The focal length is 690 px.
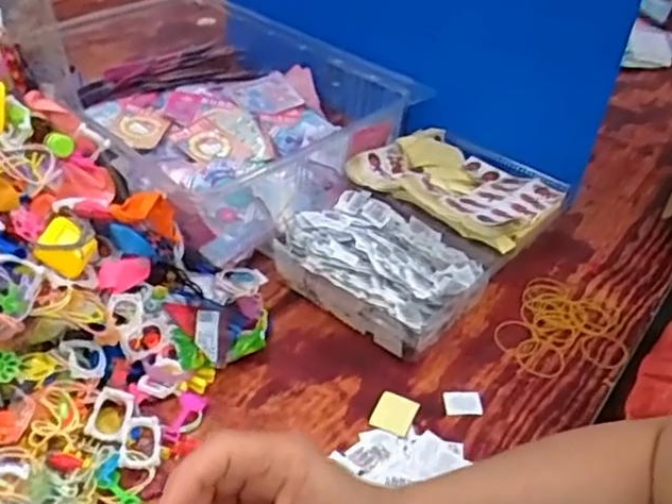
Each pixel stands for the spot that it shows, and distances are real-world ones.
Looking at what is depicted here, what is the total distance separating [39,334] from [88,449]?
10.2cm

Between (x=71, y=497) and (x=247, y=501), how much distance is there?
23.3cm

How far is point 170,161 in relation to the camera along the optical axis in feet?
2.644

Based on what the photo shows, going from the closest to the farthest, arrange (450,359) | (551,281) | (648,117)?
(450,359) < (551,281) < (648,117)

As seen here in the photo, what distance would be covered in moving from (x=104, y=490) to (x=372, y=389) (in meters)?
0.235

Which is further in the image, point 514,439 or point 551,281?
point 551,281

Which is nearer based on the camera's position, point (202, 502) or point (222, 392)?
point (202, 502)

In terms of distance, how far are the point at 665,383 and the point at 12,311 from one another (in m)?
0.538

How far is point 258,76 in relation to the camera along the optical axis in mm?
950

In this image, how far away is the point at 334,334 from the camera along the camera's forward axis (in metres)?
0.670

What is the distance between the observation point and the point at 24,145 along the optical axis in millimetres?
648

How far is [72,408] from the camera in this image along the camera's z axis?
0.569 meters

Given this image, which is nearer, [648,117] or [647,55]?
[648,117]

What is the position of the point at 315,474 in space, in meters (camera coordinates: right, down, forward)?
(-0.010, 0.109, 0.337)

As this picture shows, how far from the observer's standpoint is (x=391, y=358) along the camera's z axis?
65.1 cm

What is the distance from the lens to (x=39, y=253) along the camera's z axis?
59.9 cm

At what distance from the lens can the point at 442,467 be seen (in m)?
0.563

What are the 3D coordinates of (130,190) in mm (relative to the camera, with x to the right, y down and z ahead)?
(-227, -68, 767)

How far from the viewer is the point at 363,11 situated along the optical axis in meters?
0.786

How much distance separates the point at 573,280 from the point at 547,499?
402mm

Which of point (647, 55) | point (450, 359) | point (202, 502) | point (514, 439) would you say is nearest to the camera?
point (202, 502)

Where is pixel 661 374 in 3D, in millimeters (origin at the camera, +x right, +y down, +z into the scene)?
(275, 103, 574)

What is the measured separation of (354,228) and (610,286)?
0.283 metres
